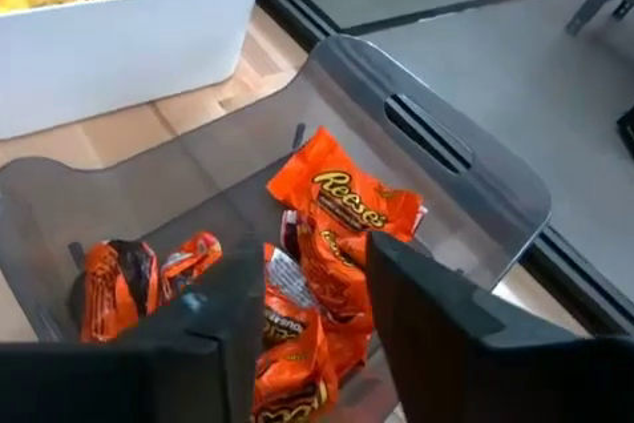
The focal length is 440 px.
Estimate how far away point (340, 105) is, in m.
0.26
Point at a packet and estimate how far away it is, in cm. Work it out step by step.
Position in the image: (122, 297)
Edges: (85, 290), (157, 290)
Size in the image = 157 - 85 = 72 px
Actual size ≈ 3.1 cm
Depth = focal length * actual size / size in the image = 440 * 3.1 / 72 = 18.9 cm
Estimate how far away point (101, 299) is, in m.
0.18
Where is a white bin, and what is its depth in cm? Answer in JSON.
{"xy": [31, 69], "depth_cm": 21.6}
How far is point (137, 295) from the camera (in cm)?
18.3
